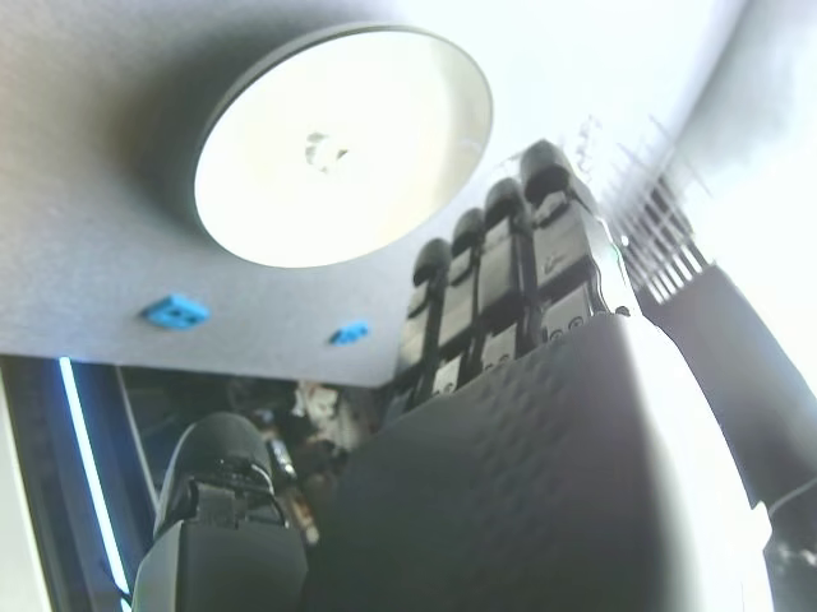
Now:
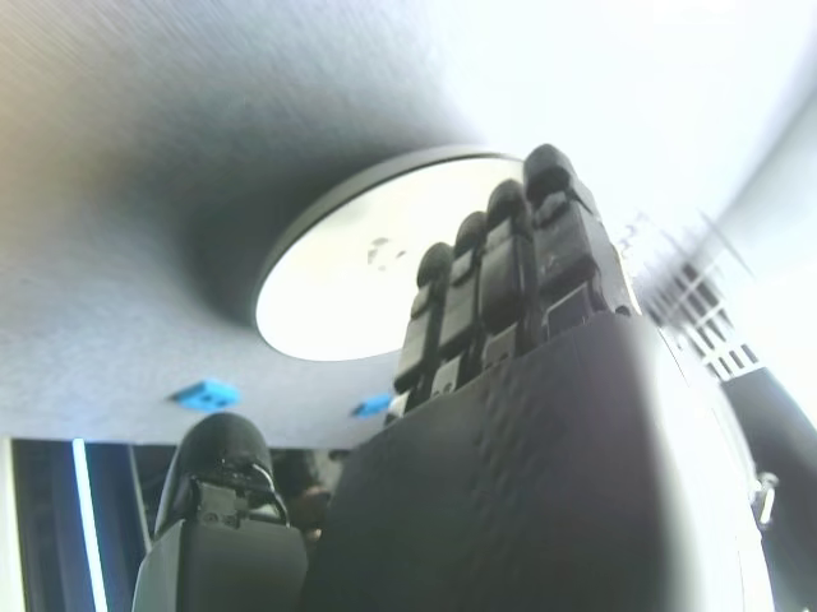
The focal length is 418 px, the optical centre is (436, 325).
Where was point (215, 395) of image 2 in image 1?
[183, 311]
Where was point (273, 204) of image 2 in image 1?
[200, 95]
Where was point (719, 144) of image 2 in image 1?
[662, 39]
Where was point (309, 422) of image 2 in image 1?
[287, 348]
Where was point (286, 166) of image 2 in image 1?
[205, 51]
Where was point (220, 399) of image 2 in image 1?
[189, 315]
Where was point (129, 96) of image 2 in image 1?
out of view
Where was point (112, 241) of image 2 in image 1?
[50, 134]
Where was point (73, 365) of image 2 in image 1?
[37, 272]
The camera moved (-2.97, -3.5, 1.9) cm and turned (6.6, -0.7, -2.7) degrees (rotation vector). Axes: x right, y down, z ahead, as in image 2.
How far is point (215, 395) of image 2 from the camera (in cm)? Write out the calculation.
Match in image 1: (183, 311)
Lens distortion: small
Corrected for the turn = (183, 311) rotated by (-6.6, 0.7, 2.7) degrees = (189, 347)
Disparity in y = 347 - 395 = -48 px
Pixels from centre = 347 - 325 = 22 px
Depth = (focal length × move down - pixels from centre × move ahead) / disparity = (418 × (-3.5) - 22 × 1.9) / (-48) = (-1463 - 41.8) / (-48) = -1504.8 / (-48) = 31.3 cm
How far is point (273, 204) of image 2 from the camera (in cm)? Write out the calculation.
Match in image 1: (200, 95)
Lens distortion: small
Corrected for the turn = (200, 95) rotated by (-6.6, 0.7, 2.7) degrees = (229, 146)
Disparity in y = 146 - 204 = -58 px
Pixels from centre = 146 - 325 = -179 px
Depth = (focal length × move down - pixels from centre × move ahead) / disparity = (418 × (-3.5) - (-179) × 1.9) / (-58) = (-1463 - (-340.1)) / (-58) = -1122.9 / (-58) = 19.4 cm
